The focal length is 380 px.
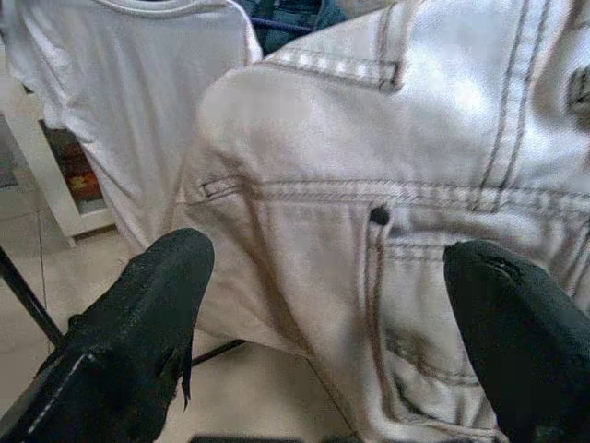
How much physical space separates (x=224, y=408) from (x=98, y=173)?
1.858ft

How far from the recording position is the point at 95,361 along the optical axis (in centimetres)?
6.0

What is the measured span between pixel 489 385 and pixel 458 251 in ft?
0.103

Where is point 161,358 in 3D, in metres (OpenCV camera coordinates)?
(-0.027, 0.026, 0.072)

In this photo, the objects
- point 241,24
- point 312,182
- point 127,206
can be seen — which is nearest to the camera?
point 312,182

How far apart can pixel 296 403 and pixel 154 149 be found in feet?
2.050

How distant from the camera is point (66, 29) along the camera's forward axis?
1.601 ft

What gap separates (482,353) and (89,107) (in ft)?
2.121

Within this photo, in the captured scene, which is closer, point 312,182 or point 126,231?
point 312,182

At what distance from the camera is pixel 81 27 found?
0.480 metres

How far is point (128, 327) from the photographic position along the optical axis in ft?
0.200

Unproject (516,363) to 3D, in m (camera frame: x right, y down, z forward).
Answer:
(0.042, 0.027, 0.073)

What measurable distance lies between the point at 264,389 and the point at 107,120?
2.140ft

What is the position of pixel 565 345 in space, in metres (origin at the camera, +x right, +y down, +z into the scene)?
(0.043, 0.020, 0.062)

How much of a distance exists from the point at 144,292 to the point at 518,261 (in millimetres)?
76

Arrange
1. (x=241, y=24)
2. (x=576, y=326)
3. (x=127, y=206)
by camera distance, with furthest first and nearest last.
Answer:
1. (x=127, y=206)
2. (x=241, y=24)
3. (x=576, y=326)

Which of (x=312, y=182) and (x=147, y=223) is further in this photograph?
(x=147, y=223)

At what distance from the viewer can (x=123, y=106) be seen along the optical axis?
1.841ft

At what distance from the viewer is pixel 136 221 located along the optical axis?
746 millimetres

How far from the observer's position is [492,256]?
3.30 inches

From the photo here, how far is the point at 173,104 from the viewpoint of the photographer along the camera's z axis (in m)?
0.537

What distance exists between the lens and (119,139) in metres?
0.610

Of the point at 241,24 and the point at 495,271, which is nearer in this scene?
the point at 495,271
